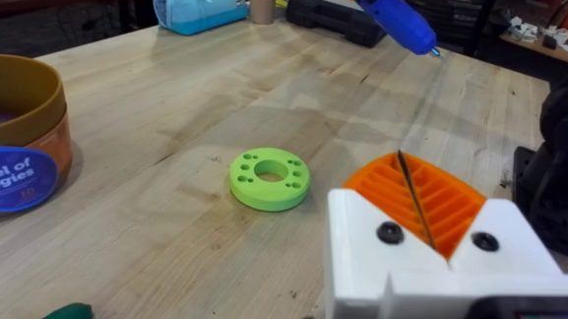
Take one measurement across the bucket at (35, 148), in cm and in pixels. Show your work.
Physical span: about 14.3 cm
Opposite edges: (35, 60), (35, 205)
Span in pixels = 205 - 60 = 145 px
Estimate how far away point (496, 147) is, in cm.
56.3
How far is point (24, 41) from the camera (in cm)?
215.9
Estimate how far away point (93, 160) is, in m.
0.395
